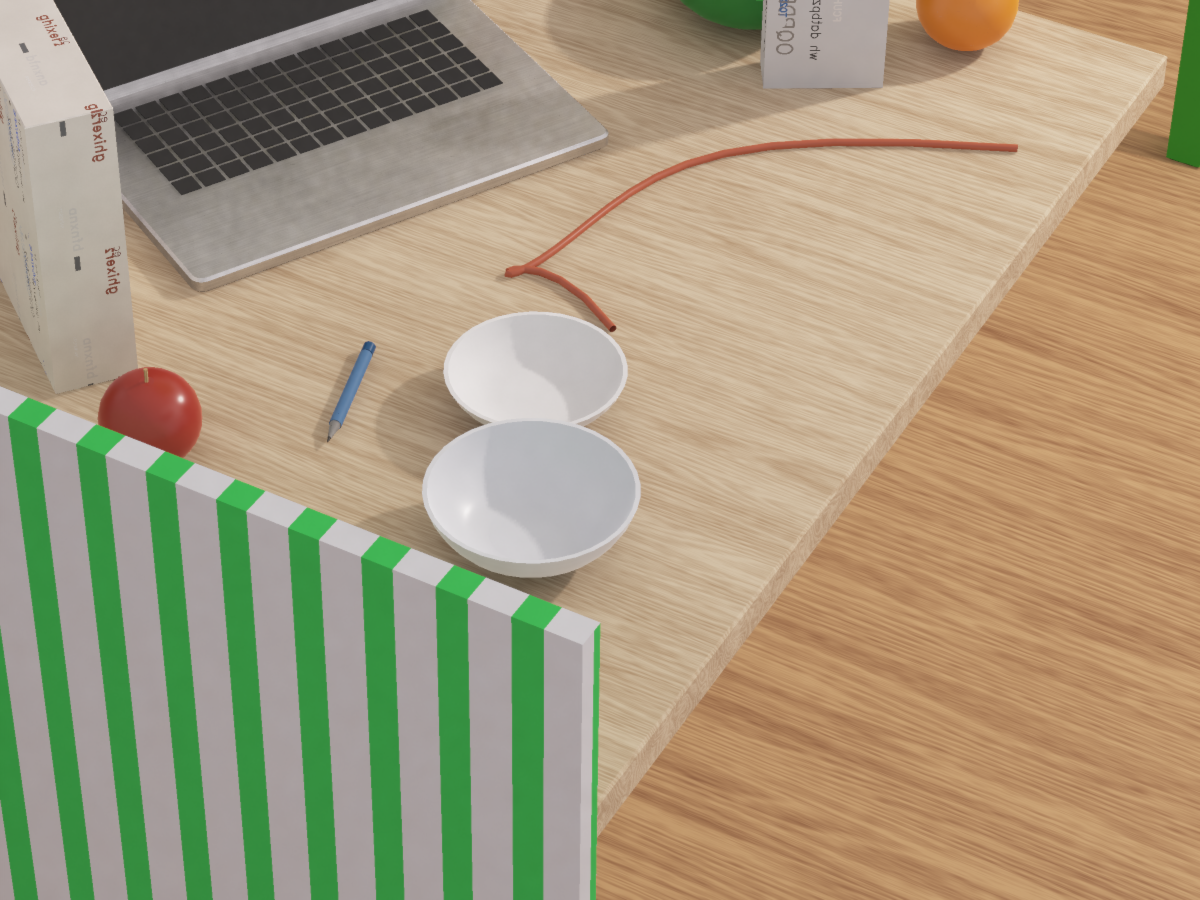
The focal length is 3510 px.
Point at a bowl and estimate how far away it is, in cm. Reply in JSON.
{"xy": [531, 496], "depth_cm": 224.6}
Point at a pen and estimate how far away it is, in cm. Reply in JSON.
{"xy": [351, 388], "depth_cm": 231.8}
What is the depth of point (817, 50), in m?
2.573
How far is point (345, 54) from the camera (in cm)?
259.9
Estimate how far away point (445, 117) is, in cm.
254.2
